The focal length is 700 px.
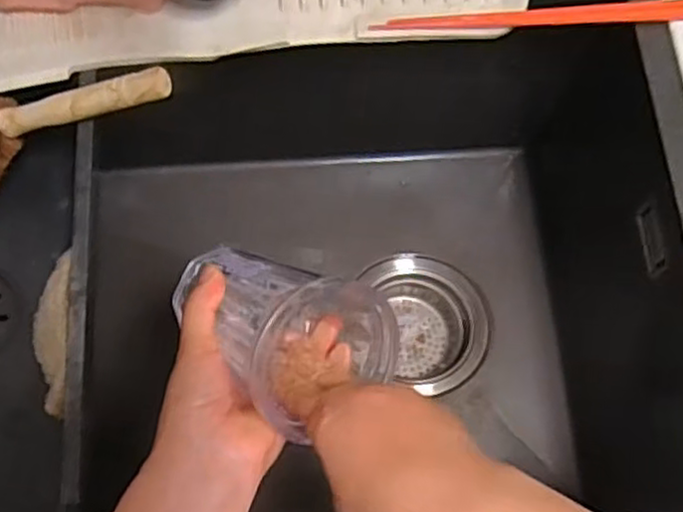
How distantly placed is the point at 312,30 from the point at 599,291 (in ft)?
1.03

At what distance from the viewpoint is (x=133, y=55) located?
51.4 cm

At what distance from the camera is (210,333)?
14.43 inches

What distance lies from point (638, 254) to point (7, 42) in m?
0.49

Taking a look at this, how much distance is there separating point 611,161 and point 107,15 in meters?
0.40

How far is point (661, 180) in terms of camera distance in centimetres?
51.7

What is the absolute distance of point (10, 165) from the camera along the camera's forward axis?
52.5 centimetres

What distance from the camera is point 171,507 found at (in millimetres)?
316

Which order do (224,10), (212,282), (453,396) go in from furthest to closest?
(453,396)
(224,10)
(212,282)

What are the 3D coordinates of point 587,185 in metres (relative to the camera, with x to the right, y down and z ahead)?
(0.204, -0.056, 0.627)

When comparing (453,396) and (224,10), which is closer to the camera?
(224,10)

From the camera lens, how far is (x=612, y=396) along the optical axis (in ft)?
1.92

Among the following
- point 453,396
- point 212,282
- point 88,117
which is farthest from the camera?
point 453,396

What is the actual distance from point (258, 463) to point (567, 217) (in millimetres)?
423

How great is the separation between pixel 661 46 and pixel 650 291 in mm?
173

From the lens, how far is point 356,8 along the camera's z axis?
53.4 cm

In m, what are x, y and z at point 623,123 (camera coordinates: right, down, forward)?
(0.210, -0.096, 0.570)

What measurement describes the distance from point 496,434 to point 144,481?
403mm

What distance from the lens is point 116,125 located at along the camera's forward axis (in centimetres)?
66.1

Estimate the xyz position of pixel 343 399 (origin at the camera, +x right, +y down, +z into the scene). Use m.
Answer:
(0.001, 0.071, 0.341)

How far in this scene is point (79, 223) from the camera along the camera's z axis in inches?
18.02

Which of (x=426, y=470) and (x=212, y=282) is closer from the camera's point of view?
(x=426, y=470)

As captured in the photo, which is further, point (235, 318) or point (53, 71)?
point (53, 71)
